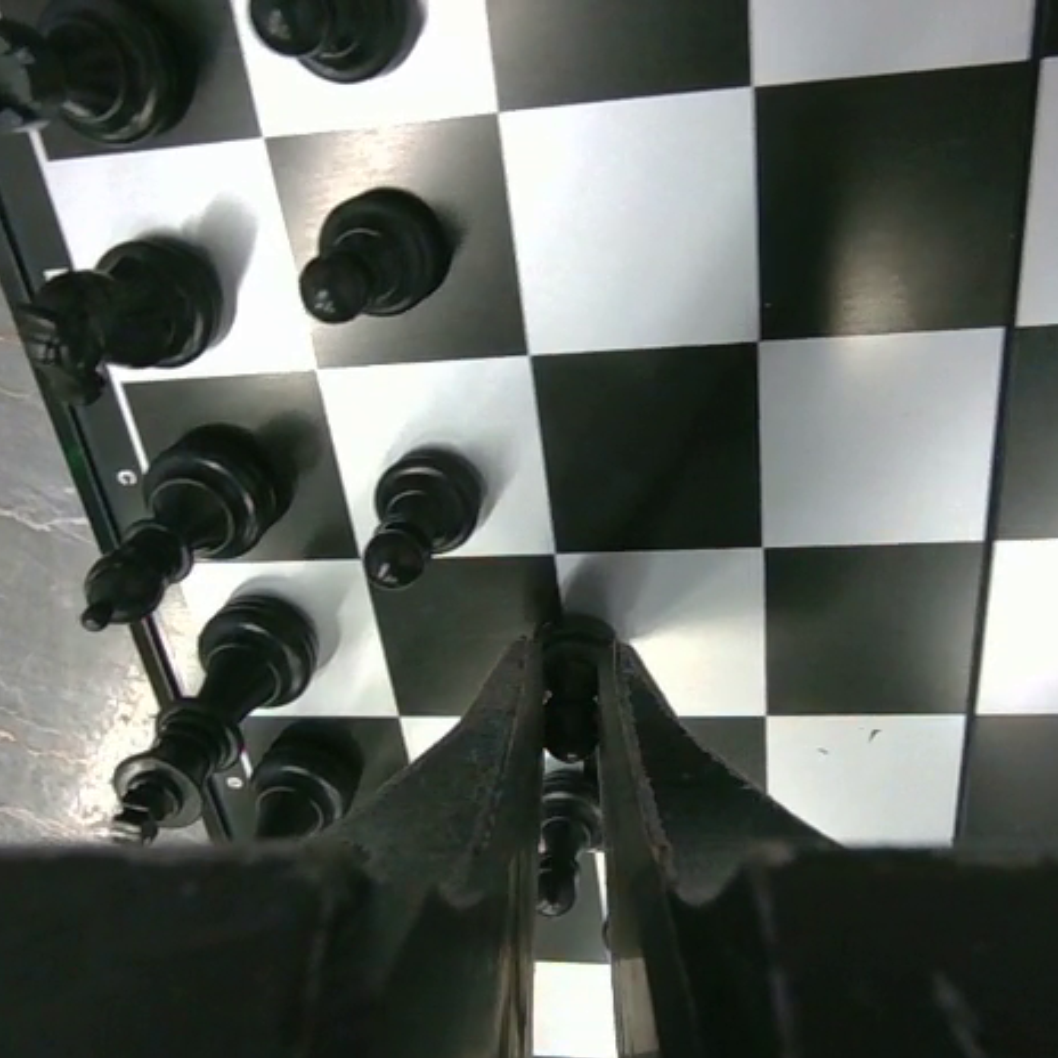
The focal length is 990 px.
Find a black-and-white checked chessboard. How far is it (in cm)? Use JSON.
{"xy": [974, 347], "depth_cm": 12.9}
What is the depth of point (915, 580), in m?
0.147
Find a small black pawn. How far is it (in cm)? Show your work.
Position in the image: (377, 272)
Edge pixels: (364, 194), (382, 316)
Apparent span = sqrt((382 - 364)^2 + (316 - 194)^2) = 123 px
Real span: about 1.5 cm
Depth = focal length * real span / apparent span = 990 * 1.5 / 123 = 12.1 cm
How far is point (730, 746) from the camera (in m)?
0.166
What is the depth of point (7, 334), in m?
0.165
